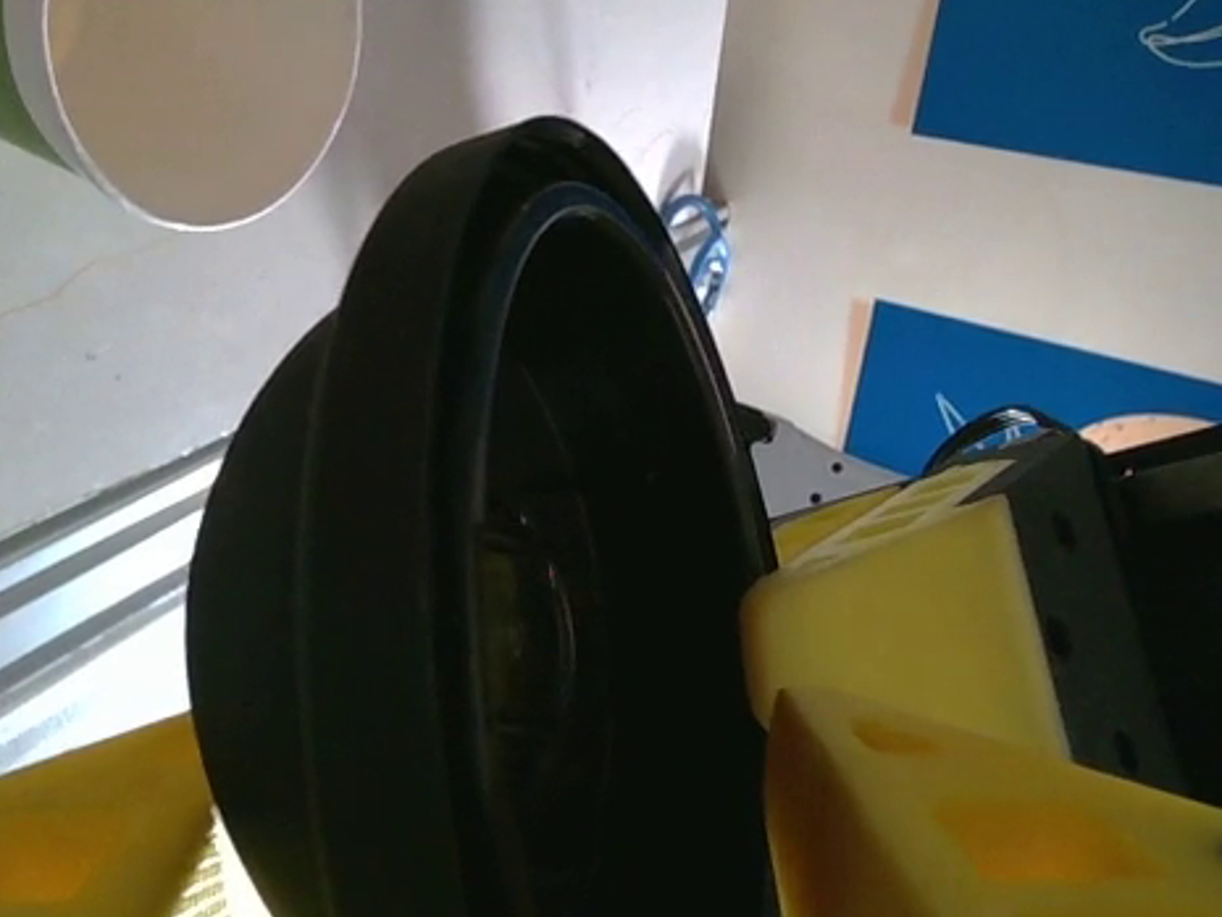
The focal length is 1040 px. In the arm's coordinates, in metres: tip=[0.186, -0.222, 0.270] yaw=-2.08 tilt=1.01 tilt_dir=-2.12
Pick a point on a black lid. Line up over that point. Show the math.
Black lid: at (429, 694)
Where the gripper would land: left of the picture
Error right in the picture: about -0.019 m (as if seen from straight overhead; perspective puts the point's pixel right of the landing spot)
Error up in the picture: about 0.026 m
Picture right, in the arm's axes = (cos(yaw), sin(yaw)) = (cos(-2.08), sin(-2.08)) = (-0.487, -0.873)
Picture up, in the arm's axes = (-sin(yaw), cos(yaw)) = (0.873, -0.487)
Move = error right * picture right + error up * picture up = -0.019 * (-0.487, -0.873) + 0.026 * (0.873, -0.487) = (0.032, 0.004) m
Goal = tip + move = (0.186, -0.222) + (0.032, 0.004) = (0.218, -0.218) m
Length of the move = sqrt(0.032^2 + 0.004^2) = 0.032 m
Lined up before the move (within 0.02 m)? 0.032 >= 0.02, so no
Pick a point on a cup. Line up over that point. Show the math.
Cup: at (74, 51)
Where the gripper would land: left of the picture
Error right in the picture: about 0.120 m
Error up in the picture: about 0.020 m
Picture right, in the arm's axes = (cos(yaw), sin(yaw)) = (cos(-2.08), sin(-2.08)) = (-0.487, -0.873)
Picture up, in the arm's axes = (-sin(yaw), cos(yaw)) = (0.873, -0.487)
Move = error right * picture right + error up * picture up = 0.120 * (-0.487, -0.873) + 0.020 * (0.873, -0.487) = (-0.041, -0.114) m
Goal = tip + move = (0.186, -0.222) + (-0.041, -0.114) = (0.145, -0.336) m
Length of the move = sqrt((-0.041)^2 + (-0.114)^2) = 0.121 m
Lined up before the move (within 0.02 m)? 0.121 >= 0.02, so no
